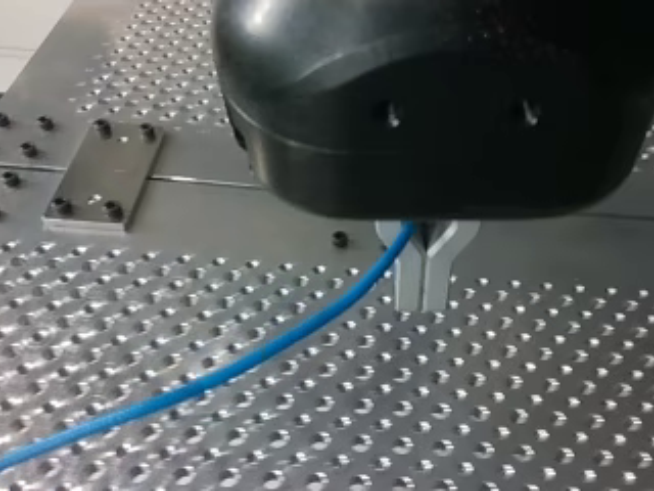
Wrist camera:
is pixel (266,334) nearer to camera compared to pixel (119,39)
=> yes
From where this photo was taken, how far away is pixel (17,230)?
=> approximately 38.7cm
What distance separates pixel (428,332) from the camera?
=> approximately 34.4cm
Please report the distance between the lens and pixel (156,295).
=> approximately 35.8cm
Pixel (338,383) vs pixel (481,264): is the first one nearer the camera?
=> yes
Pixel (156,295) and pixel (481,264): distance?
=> approximately 19.4cm
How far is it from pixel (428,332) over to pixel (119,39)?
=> approximately 37.2cm
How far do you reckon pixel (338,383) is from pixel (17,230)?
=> approximately 21.6cm
